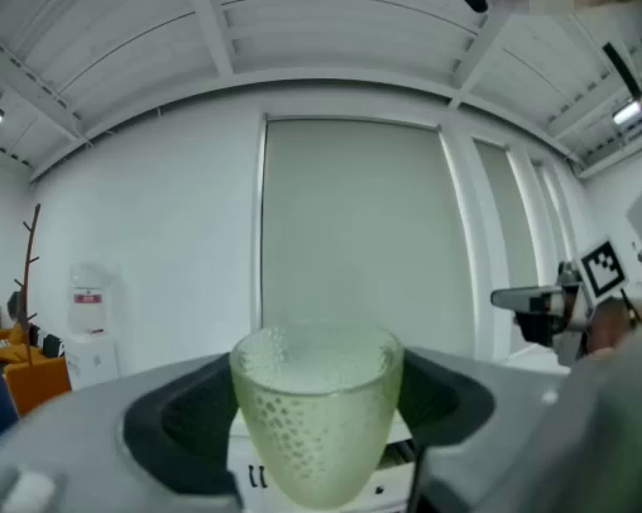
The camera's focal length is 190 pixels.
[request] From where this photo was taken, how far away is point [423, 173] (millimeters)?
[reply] 1419 millimeters
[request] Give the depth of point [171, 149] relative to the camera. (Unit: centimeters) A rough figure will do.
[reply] 111 centimeters
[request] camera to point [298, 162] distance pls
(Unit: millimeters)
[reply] 1334 millimeters
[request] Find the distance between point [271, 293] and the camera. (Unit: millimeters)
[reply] 1148 millimeters
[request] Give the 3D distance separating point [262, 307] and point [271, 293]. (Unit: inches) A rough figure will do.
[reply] 4 inches
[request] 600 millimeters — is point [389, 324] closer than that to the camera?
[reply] no
